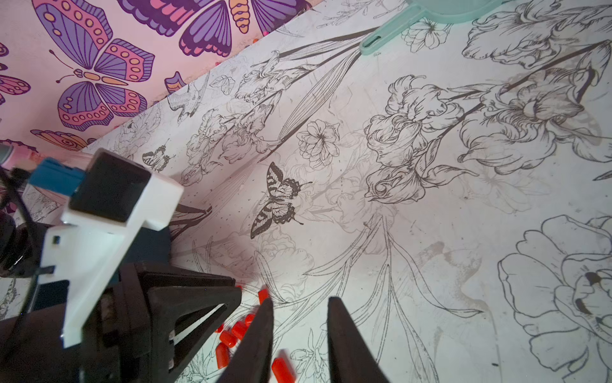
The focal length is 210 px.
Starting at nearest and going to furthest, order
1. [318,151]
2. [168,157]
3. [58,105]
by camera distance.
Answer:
1. [318,151]
2. [168,157]
3. [58,105]

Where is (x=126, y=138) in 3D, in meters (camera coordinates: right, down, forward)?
(-0.373, -0.098, 0.460)

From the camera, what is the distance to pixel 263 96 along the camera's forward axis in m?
0.33

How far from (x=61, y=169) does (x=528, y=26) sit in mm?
380

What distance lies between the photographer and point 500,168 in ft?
0.59

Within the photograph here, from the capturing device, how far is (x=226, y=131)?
0.34 meters

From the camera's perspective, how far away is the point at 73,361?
0.10 m

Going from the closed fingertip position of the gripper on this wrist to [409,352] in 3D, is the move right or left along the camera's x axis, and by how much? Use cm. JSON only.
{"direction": "right", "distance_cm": 8.2}

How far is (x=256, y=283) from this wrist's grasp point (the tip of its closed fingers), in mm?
149

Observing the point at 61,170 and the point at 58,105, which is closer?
the point at 61,170

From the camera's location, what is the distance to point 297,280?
213 mm

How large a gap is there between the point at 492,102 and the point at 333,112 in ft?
0.50

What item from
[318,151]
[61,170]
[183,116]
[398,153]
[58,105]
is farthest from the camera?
[58,105]

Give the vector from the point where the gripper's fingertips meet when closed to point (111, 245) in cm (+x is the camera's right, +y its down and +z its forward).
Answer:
(-10.0, -2.2, 1.7)

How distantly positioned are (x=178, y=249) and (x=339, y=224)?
221mm

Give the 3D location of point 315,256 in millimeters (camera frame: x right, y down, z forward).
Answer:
(15, 64, 215)

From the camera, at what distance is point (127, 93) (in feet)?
1.54

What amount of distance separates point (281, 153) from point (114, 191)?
0.610 feet

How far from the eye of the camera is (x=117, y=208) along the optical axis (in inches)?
4.41

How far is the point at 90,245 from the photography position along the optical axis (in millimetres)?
113

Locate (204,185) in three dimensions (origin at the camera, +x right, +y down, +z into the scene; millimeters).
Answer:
(-139, -2, 313)

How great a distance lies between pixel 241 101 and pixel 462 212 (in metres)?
0.32

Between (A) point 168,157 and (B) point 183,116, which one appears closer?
(A) point 168,157

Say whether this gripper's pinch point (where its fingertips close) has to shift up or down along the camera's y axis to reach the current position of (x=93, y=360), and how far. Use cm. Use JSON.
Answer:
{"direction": "down", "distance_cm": 3.0}

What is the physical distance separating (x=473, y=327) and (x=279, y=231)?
178mm

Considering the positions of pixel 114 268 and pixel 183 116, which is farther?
pixel 183 116

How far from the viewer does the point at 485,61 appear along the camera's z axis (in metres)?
0.21
